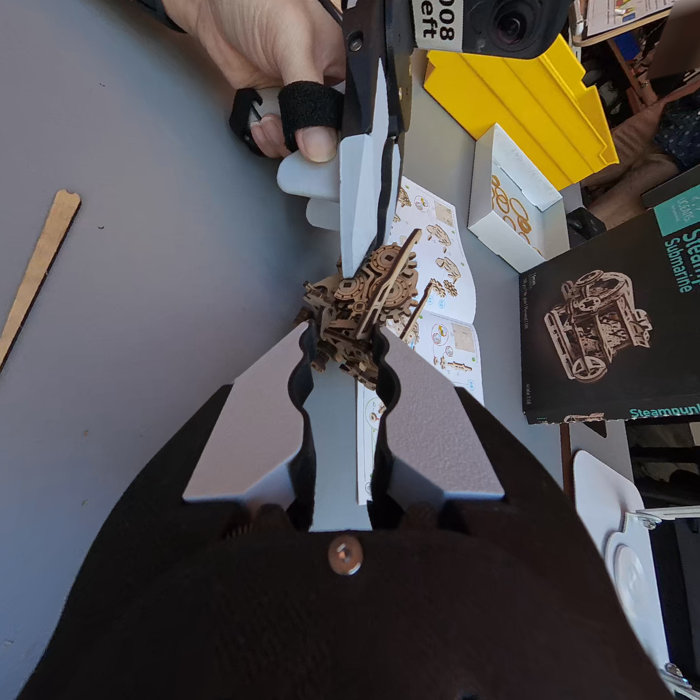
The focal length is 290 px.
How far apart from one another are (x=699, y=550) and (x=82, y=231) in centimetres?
146.1

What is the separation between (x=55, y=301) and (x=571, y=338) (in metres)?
0.389

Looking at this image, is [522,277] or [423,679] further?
[522,277]

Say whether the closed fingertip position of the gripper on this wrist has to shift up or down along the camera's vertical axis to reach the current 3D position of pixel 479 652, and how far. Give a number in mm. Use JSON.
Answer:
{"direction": "down", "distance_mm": 55}

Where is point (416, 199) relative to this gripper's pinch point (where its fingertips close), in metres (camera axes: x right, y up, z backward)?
(0.071, 0.144, -0.155)

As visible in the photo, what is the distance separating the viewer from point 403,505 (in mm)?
75

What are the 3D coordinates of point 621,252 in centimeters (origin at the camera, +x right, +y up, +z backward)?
(26.3, 9.5, -28.5)

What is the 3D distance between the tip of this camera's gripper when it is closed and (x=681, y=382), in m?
0.250

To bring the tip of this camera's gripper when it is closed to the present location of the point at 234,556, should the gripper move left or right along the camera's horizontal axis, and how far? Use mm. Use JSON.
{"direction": "left", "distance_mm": 18}

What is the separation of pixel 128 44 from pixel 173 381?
221mm

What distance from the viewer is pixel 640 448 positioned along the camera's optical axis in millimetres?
1475

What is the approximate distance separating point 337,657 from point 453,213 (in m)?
0.382

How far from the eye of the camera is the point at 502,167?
44.4cm

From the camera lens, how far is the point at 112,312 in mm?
145

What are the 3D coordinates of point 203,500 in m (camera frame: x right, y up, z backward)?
(-0.031, -0.032, -0.062)

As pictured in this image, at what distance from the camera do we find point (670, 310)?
23.4cm

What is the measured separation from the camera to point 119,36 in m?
0.186

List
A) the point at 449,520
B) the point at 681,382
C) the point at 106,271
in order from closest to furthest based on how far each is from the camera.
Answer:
the point at 449,520, the point at 106,271, the point at 681,382

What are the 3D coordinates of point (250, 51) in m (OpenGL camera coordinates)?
(-0.053, 0.158, -0.156)

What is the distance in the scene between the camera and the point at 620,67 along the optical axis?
2777 millimetres

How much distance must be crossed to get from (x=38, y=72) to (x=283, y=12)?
137 mm

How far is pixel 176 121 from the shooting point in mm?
191

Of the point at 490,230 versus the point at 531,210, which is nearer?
the point at 490,230

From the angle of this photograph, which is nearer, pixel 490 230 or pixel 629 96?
pixel 490 230

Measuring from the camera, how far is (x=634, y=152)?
1108 millimetres

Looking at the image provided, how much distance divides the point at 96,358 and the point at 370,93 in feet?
0.574

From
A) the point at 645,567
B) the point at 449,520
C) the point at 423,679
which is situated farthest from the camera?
the point at 645,567
